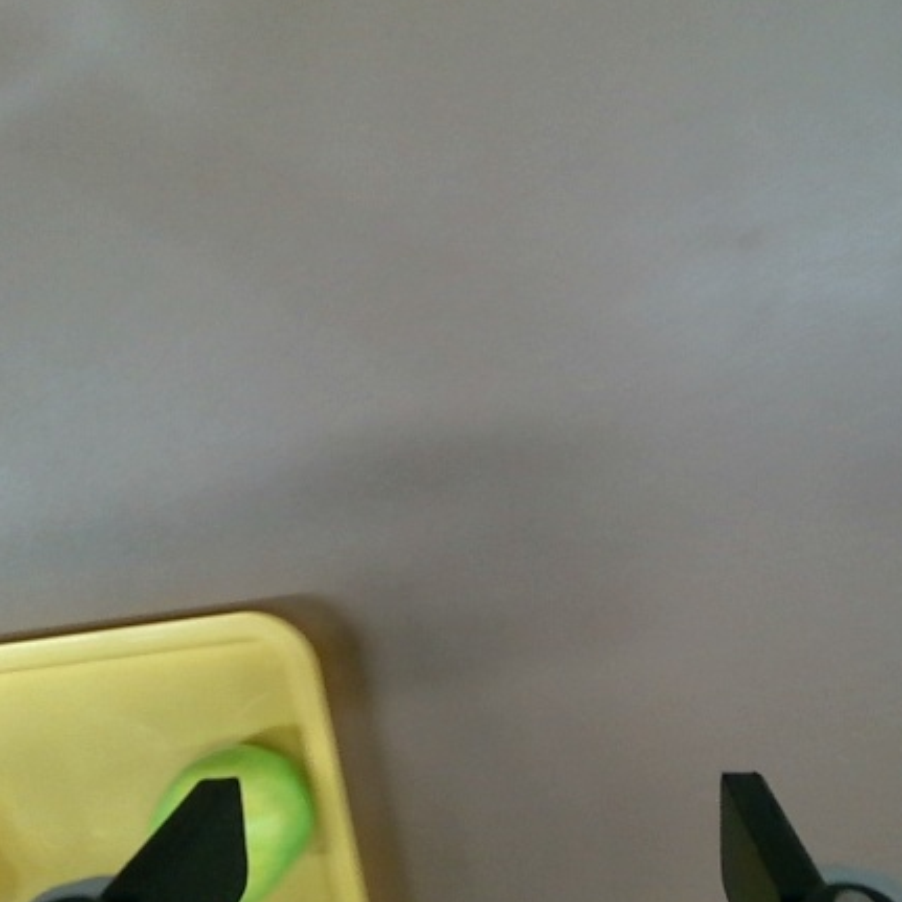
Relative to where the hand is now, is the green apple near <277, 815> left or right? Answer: The green apple near <277, 815> is positioned to the gripper's left.
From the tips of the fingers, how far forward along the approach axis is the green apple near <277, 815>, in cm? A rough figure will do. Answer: The remaining forward travel before the fingers are even with the green apple near <277, 815> is 24cm.
